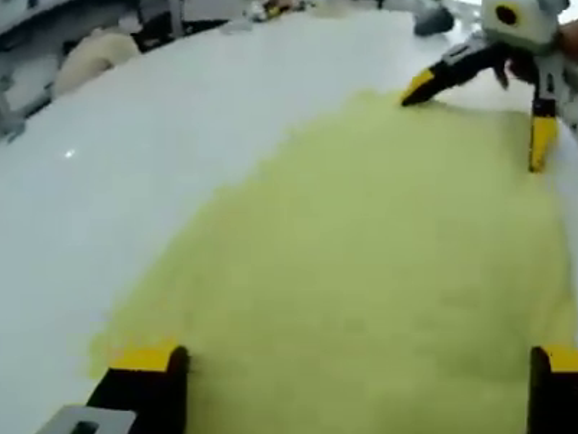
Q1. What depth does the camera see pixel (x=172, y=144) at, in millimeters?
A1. About 292 millimeters.

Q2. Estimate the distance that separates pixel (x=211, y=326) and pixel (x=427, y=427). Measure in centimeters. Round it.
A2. About 10 centimeters.

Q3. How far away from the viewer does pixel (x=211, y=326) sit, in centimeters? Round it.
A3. About 13 centimeters.

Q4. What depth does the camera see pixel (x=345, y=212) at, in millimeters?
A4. About 179 millimeters.

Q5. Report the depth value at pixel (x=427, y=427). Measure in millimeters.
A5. About 85 millimeters.

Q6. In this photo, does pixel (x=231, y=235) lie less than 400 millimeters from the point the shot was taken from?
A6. Yes.

